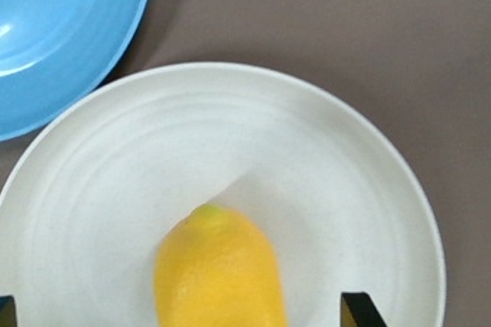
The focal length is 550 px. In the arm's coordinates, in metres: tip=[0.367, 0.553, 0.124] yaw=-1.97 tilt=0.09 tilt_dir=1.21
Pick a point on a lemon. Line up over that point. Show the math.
Lemon: pixel (217, 285)
Spot straight below the gripper: (208, 209)
Offset right in the image ≈ 0.006 m
Offset up in the image ≈ -0.025 m
Image right, in the arm's axes = (cos(yaw), sin(yaw)) = (cos(-1.97), sin(-1.97)) = (-0.389, -0.921)
Image up, in the arm's axes = (-sin(yaw), cos(yaw)) = (0.921, -0.389)
Move = offset right × image right + offset up × image up = 0.006 × (-0.389, -0.921) + (-0.025) × (0.921, -0.389) = (-0.025, 0.004) m
New position = tip + move = (0.367, 0.553) + (-0.025, 0.004) = (0.342, 0.557) m
Length of the move = √((-0.025)² + 0.004²) = 0.025 m
Lined up before the move (within 0.02 m)? 0.025 ≥ 0.02, so no
